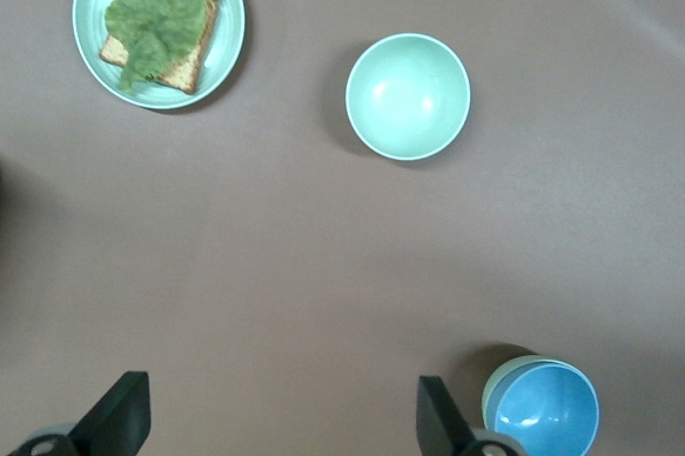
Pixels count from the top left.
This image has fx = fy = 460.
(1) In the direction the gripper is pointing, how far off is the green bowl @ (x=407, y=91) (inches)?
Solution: Around 15.3 inches to go.
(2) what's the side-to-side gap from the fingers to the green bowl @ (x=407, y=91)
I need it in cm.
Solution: About 12.0 centimeters right, I think.
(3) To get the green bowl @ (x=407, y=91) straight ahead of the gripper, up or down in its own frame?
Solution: Shift up.
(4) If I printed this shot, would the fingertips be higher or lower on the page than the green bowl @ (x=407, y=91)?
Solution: In the shot, the fingertips appear lower than the green bowl @ (x=407, y=91).
